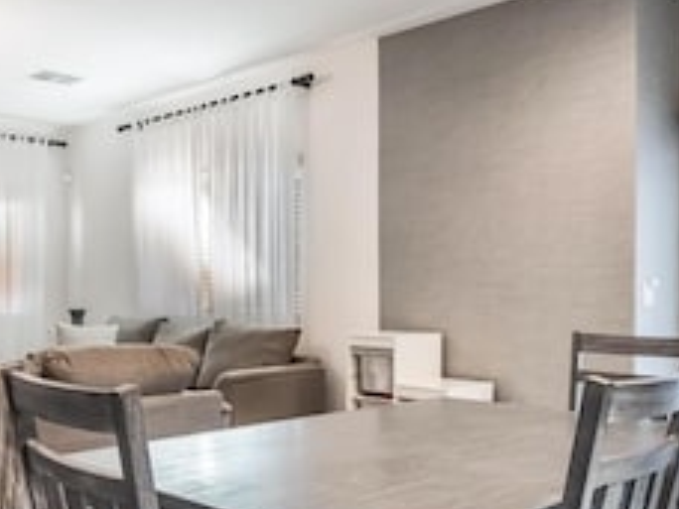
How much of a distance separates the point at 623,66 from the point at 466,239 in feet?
3.61

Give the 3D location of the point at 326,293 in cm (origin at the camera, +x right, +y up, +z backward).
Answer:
(-12, -26, -519)

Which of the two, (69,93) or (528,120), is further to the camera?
(69,93)

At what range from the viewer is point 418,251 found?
468cm

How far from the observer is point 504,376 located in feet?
14.0

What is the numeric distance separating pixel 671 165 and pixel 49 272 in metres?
4.98

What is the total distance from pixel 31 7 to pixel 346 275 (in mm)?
2350

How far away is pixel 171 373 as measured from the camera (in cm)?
298

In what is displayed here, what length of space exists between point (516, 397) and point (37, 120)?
15.8 ft

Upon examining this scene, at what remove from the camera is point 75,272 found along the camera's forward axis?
7088 millimetres

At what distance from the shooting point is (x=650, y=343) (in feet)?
9.45

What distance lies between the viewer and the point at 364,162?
502 centimetres

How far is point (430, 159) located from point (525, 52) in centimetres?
73

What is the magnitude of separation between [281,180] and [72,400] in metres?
4.24

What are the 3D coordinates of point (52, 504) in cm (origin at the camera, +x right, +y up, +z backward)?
(-51, -44, -134)

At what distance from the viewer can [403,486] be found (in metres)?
1.67

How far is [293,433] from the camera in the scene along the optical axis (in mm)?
2280

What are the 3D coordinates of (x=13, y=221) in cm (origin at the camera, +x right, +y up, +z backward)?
(-279, 27, -664)

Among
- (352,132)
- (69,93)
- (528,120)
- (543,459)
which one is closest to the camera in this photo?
(543,459)

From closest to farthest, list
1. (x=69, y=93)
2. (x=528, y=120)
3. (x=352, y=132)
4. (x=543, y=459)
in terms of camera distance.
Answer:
(x=543, y=459)
(x=528, y=120)
(x=352, y=132)
(x=69, y=93)

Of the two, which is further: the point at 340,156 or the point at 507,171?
the point at 340,156

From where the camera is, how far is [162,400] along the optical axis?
9.35 ft
